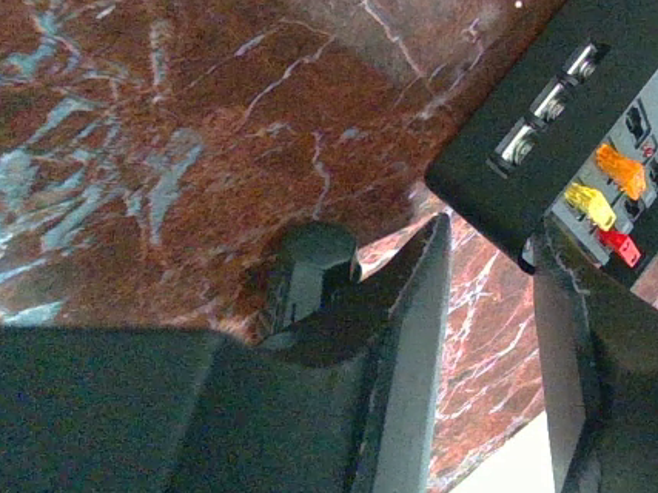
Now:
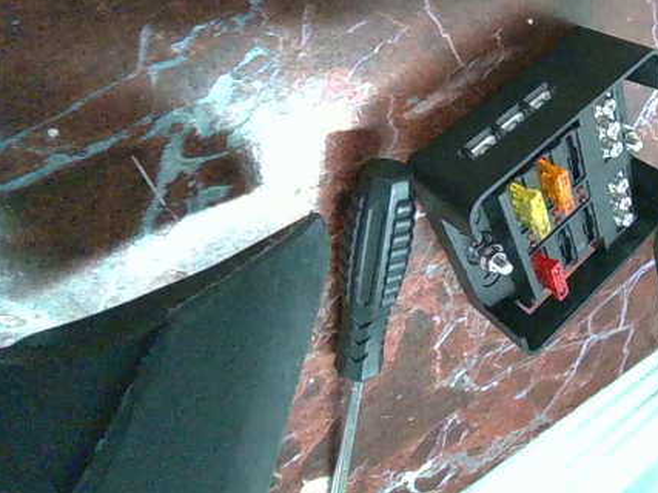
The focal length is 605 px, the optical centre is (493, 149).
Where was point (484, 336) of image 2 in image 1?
[455, 369]
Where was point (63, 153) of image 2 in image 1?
out of view
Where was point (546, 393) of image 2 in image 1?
[525, 399]
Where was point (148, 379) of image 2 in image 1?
on the gripper
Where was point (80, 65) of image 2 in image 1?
out of view
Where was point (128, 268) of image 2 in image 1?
out of view
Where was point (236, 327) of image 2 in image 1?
on the gripper
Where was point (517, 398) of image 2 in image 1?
[492, 412]
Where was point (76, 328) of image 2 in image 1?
on the gripper
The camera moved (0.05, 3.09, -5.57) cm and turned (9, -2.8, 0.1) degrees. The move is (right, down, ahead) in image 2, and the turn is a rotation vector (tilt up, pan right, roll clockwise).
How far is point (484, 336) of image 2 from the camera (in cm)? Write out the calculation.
In image 1: (455, 369)
Lens distortion: small
Corrected for the turn = (455, 369) rotated by (-9, 2.8, -0.1) degrees = (483, 484)
Shift in y = 484 - 336 = 148 px
Pixels from centre = 484 - 149 = 335 px
Depth = (focal length * move down - pixels from centre * move ahead) / shift = (605 * 3.09 - 335 * (-5.57)) / 148 = (1869.45 - (-1865.95)) / 148 = 3735.4 / 148 = 25.2 cm
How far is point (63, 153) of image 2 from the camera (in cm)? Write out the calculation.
In image 1: out of view, so can't triangulate
Estimated depth: about 12.4 cm
